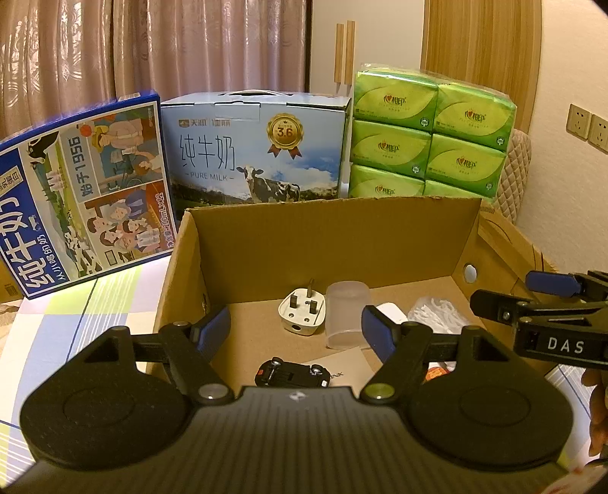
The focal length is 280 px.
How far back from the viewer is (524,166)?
1.979 feet

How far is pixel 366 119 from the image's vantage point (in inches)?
16.25

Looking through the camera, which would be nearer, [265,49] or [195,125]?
[195,125]

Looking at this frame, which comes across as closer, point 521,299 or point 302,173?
point 521,299

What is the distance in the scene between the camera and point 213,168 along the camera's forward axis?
38.0 centimetres

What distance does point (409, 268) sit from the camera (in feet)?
1.09

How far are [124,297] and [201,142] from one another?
232mm

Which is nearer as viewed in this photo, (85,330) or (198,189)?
(85,330)

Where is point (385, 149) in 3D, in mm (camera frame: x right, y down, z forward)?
(143, -148, 425)

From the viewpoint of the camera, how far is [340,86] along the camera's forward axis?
2.775 ft

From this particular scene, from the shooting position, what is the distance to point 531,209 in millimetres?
680

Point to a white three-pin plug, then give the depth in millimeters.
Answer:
(301, 311), 288 millimeters

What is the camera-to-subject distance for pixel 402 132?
1.303ft

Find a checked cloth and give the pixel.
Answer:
[57, 323]

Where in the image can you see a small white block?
[393, 312]

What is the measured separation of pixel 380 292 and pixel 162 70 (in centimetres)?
122.1

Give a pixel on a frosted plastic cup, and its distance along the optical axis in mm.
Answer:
(348, 313), 280 mm

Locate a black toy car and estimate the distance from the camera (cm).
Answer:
[292,374], 21.9 cm

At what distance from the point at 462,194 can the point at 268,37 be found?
1.10 meters

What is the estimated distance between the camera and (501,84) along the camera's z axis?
51.5 centimetres

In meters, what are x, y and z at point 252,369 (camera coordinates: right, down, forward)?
(-0.043, 0.125, 0.253)

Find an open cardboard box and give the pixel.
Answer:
[323, 243]

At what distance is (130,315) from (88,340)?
6.6 cm
